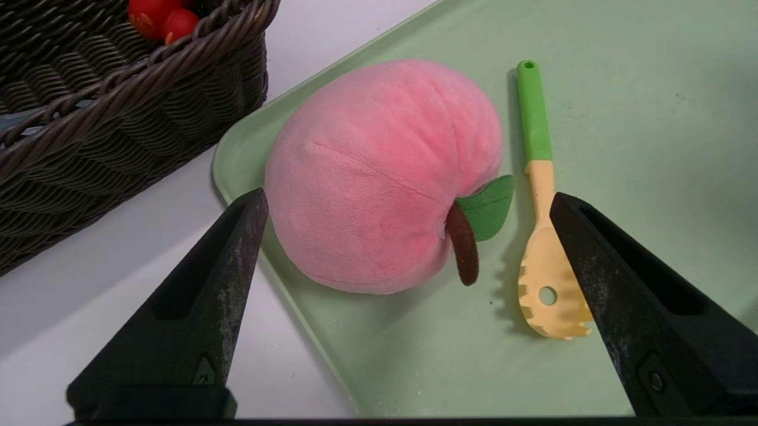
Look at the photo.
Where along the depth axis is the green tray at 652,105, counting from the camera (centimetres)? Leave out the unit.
24.0

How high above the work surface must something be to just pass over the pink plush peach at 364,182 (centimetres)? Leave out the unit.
8.9

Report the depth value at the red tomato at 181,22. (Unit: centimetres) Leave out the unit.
24.5

